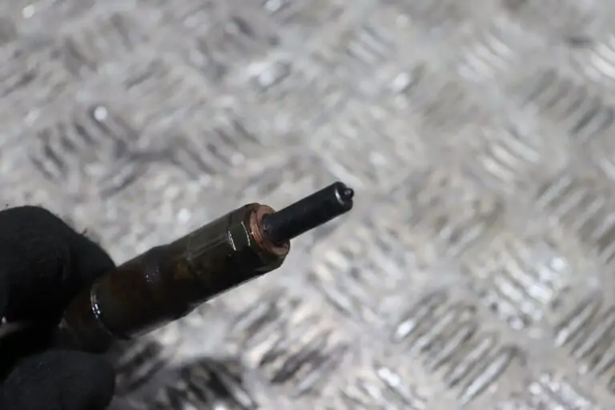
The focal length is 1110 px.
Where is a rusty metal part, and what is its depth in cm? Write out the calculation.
Pixel: (180, 276)
Endpoints: (58, 336), (351, 199)
Size in the image = sqrt((351 - 58)**2 + (336 - 199)**2) = 323 px
Real size ~ 9.1 cm
Distance = focal length * real size / size in the image = 1110 * 9.1 / 323 = 31.3 cm
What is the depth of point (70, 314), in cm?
33.9
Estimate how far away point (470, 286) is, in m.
0.405
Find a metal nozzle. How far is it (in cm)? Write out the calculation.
Pixel: (308, 213)
Endpoints: (264, 234), (354, 191)
Size in the image = sqrt((354 - 264)**2 + (234 - 191)**2) = 100 px
Real size ~ 2.5 cm
Distance = focal length * real size / size in the image = 1110 * 2.5 / 100 = 27.8 cm
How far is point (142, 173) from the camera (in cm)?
41.1
